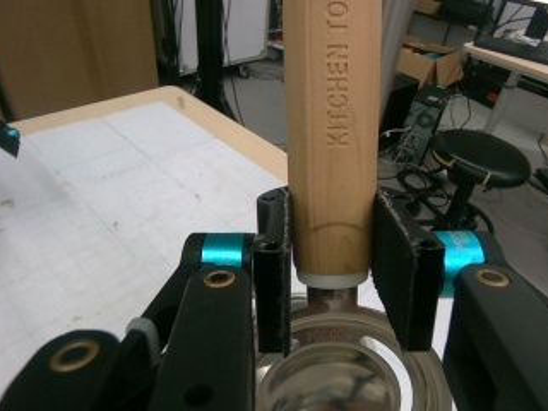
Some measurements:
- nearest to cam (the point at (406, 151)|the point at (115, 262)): The point at (115, 262).
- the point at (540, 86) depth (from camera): 161 cm.
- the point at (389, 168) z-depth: 182 cm.
